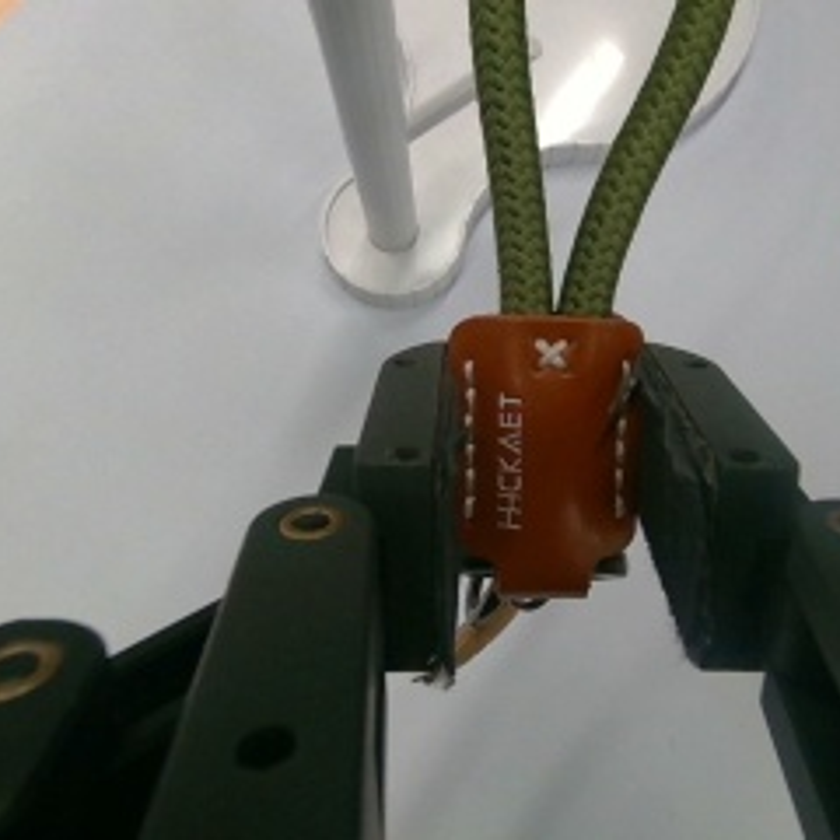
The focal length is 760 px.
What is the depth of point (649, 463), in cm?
9.3
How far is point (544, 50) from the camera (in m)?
0.327
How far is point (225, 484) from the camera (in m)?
0.299
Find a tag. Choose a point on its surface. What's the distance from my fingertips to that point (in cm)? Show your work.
Where the fingertips would meet: pixel (530, 387), depth ~ 10.8 cm
Tag: pixel (540, 369), depth ~ 9.0 cm
Forward = object depth - fingertip depth = 9.0 - 10.8 = -1.8 cm
Right of the fingertips ~ 0.0 cm
Down from the fingertips ~ -0.1 cm
Distance = sqrt(forward**2 + right**2 + down**2) = sqrt((-1.8)**2 + 0.0**2 + (-0.1)**2) = 1.8 cm
